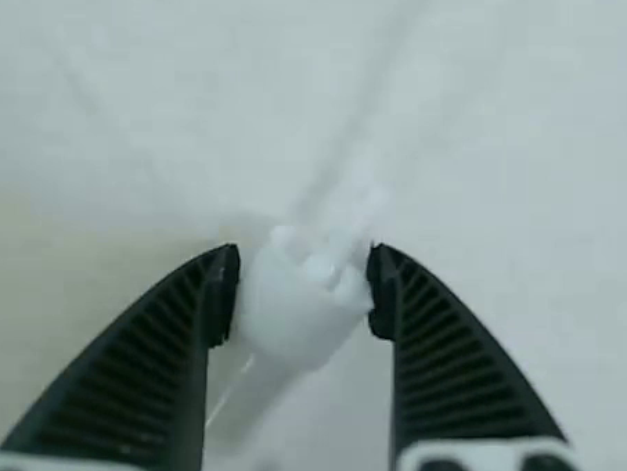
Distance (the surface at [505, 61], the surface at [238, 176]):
72 mm
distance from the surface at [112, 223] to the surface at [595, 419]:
141 mm
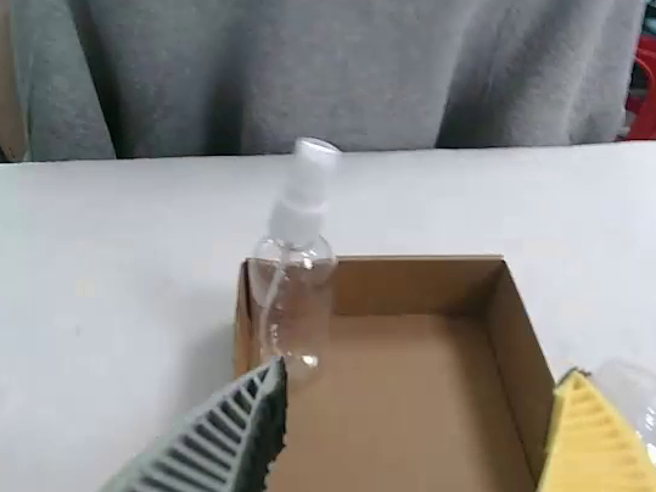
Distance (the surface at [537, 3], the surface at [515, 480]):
363 mm
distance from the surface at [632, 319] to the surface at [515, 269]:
77 mm
